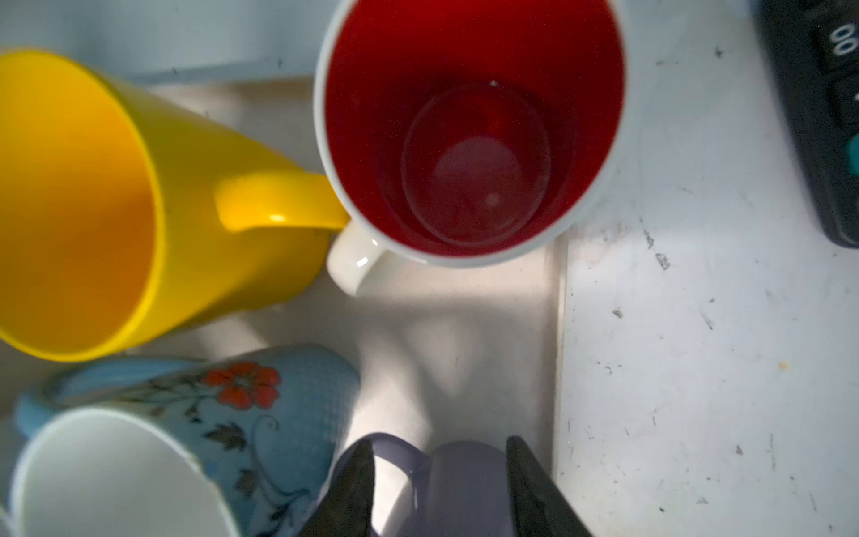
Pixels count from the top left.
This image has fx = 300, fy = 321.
Is the red-lined cup at 469,130 less than 280 mm from where the fingers end? Write 1 for yes and 0 for no. 1
whats the distance gripper tips -> the flowered cup at 209,419
Use mm. 67 mm
